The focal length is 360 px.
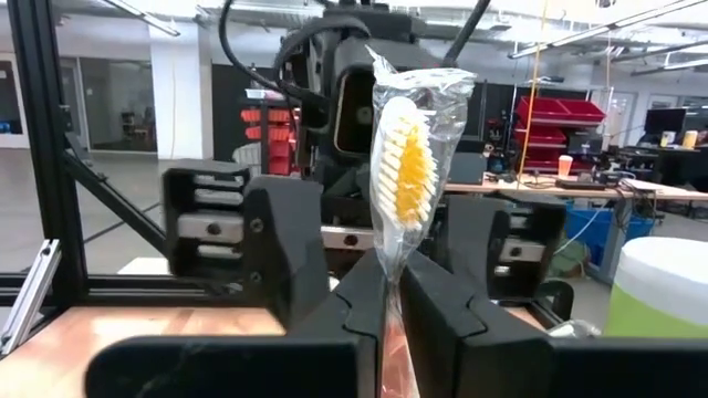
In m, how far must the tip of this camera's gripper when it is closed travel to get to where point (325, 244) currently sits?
0.060

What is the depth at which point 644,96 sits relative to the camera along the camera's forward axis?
4792 millimetres

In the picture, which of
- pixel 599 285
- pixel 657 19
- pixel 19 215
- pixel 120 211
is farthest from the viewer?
pixel 657 19

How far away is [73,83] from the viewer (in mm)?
4744

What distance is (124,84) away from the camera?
479.2cm

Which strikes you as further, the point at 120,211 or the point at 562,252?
the point at 562,252

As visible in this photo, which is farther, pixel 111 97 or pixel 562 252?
pixel 111 97

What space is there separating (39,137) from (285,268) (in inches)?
21.44

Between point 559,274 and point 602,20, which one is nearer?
point 559,274

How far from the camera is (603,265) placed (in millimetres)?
2724

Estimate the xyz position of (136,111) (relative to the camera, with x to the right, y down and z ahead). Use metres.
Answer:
(-2.988, -1.226, 4.830)

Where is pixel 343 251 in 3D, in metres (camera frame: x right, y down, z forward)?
(-0.006, 0.024, 0.168)

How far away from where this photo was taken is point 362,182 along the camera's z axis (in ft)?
0.548

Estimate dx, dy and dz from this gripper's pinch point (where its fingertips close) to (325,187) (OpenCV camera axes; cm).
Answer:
(-2.5, -2.5, 6.2)

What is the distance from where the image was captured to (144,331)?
48.8 centimetres

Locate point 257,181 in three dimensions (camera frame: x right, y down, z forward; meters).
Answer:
(-0.038, -0.007, 0.138)

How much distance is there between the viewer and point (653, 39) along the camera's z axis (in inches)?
184.59

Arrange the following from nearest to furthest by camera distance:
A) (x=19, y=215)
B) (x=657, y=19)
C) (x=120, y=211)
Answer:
(x=120, y=211), (x=19, y=215), (x=657, y=19)

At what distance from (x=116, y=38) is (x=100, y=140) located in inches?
54.85

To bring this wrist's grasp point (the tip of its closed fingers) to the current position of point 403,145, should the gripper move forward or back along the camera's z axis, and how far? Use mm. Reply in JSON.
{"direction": "back", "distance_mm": 21}

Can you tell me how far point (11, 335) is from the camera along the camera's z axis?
441 mm

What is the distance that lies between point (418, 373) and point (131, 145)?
18.935ft

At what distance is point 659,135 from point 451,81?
5.896m

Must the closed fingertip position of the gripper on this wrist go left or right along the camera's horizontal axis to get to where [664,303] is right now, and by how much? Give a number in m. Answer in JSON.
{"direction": "right", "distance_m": 0.200}

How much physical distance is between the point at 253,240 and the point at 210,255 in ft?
0.121

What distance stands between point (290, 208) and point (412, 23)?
14.0 centimetres

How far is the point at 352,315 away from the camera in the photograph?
0.210ft
